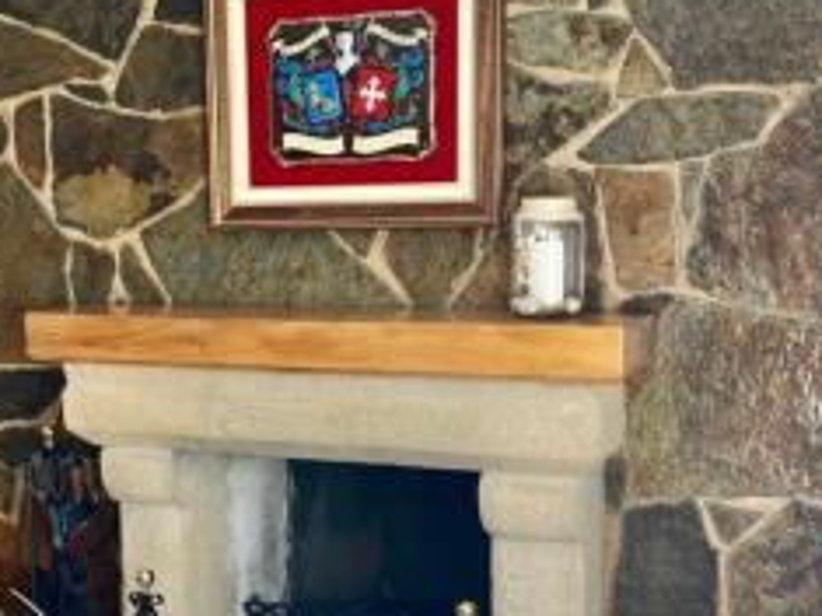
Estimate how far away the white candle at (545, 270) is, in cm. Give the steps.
Edges: (549, 227), (546, 313)
Real span ≈ 17.1 cm
Span in the image = sqrt((549 - 546)^2 + (313 - 227)^2) = 86 px
Focal length ≈ 1420 px
Depth = focal length * real span / span in the image = 1420 * 17.1 / 86 = 282.3 cm
